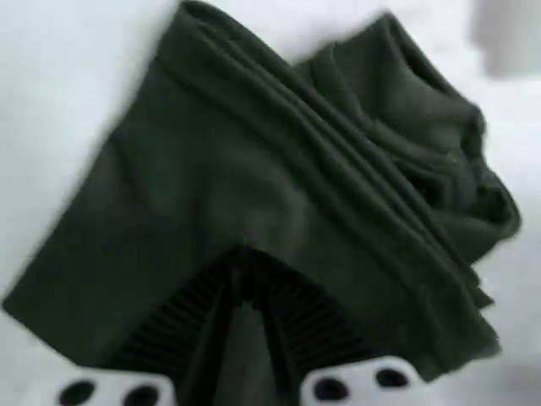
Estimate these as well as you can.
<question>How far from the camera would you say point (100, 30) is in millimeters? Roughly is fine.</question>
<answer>160 millimeters.</answer>
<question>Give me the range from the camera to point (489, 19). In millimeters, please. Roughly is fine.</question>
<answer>151 millimeters.</answer>
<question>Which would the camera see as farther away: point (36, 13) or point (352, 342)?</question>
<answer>Point (36, 13).</answer>
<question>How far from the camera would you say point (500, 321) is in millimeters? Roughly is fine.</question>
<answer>194 millimeters.</answer>
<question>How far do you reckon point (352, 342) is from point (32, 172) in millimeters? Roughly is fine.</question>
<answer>167 millimeters.</answer>
